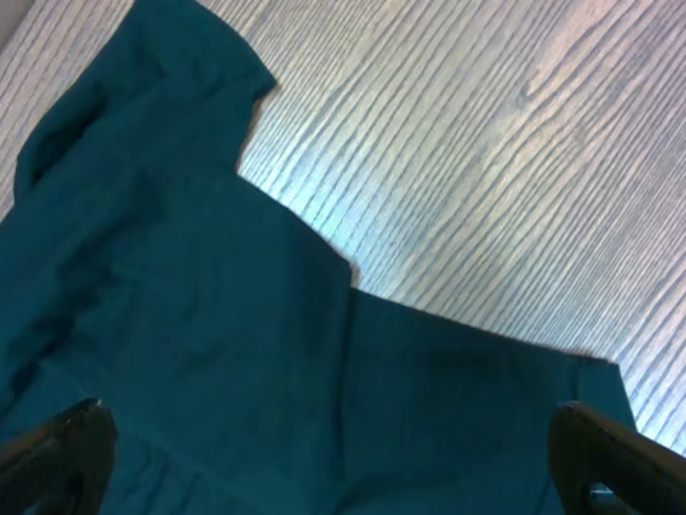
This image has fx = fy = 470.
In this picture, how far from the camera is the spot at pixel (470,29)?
35.5 cm
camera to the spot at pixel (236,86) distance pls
36.1 cm
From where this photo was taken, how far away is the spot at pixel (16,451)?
6.7 cm
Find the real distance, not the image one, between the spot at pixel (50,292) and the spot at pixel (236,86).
20.6 cm
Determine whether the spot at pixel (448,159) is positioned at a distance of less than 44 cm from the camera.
Yes
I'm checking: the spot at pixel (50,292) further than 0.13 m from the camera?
Yes
